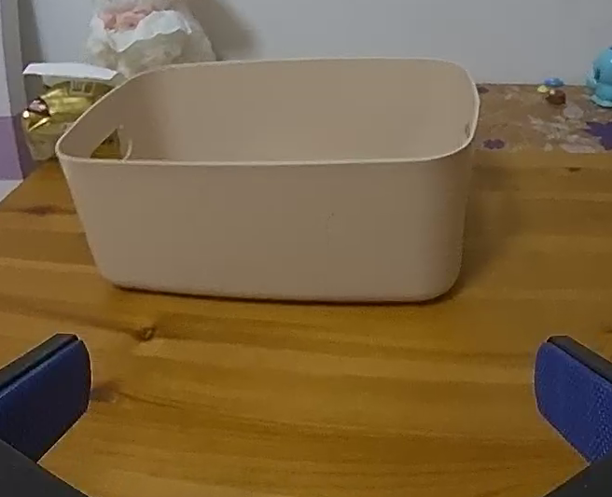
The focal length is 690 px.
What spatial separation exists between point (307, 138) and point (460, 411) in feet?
1.032

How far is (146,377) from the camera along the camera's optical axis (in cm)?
44.6

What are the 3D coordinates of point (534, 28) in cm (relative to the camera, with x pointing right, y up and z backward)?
(28.0, 26.6, -79.2)

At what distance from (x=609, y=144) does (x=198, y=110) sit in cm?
41.4

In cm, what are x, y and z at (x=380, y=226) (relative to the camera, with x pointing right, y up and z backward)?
(4.7, 1.4, -43.7)

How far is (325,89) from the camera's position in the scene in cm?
59.9

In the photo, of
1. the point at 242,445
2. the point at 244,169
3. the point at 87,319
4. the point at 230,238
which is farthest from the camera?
the point at 87,319

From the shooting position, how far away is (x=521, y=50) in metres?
0.810

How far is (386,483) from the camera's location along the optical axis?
35.8cm

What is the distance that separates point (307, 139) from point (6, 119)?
0.489 meters

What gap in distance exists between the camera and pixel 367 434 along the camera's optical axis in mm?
390

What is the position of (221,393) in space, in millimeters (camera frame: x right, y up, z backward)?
(-53, -91, -428)

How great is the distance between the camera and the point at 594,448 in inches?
4.34

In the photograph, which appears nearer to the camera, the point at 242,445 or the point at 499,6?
the point at 242,445

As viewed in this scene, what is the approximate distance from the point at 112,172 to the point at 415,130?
0.907 feet

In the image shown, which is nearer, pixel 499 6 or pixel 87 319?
pixel 87 319

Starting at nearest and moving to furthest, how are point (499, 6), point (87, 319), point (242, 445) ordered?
1. point (242, 445)
2. point (87, 319)
3. point (499, 6)

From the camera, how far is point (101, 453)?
1.284 feet

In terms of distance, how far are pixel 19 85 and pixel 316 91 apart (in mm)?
507

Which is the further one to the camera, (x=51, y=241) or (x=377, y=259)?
(x=51, y=241)

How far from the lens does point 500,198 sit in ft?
1.969

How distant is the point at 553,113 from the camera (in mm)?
742

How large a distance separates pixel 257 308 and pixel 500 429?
19.6 cm
